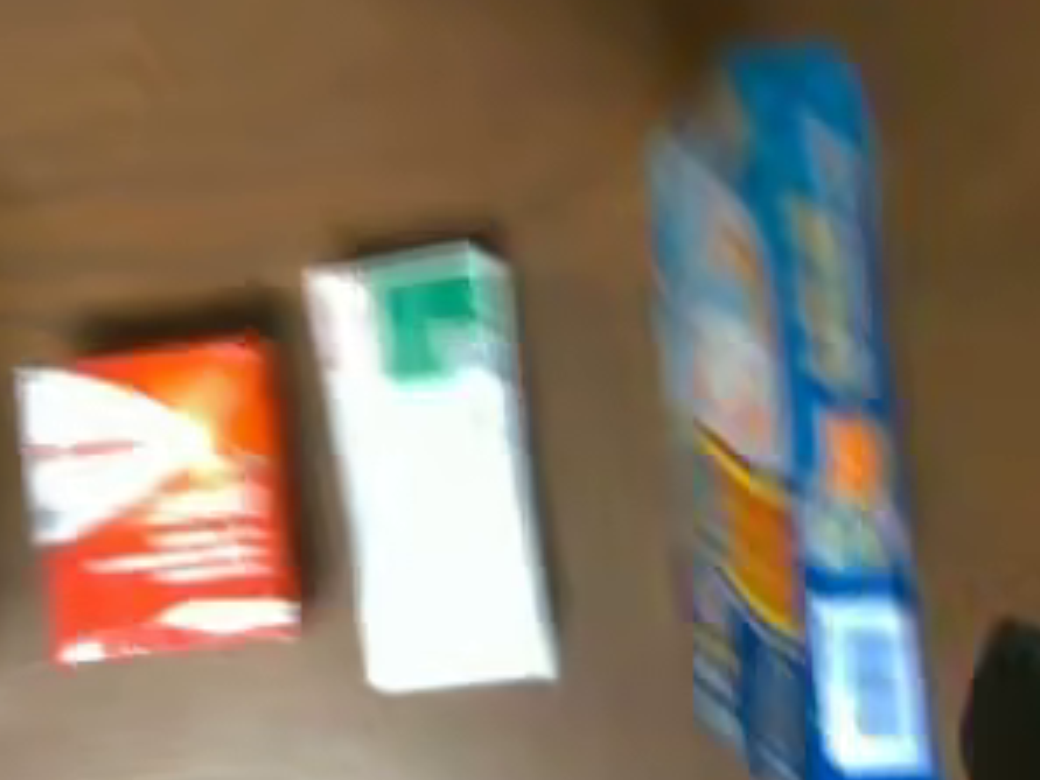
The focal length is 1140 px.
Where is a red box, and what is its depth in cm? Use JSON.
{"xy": [152, 424], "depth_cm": 32.4}
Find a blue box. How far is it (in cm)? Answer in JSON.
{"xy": [758, 162], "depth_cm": 25.2}
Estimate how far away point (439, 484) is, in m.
0.32
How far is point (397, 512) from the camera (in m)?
0.32
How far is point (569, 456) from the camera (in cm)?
34.5
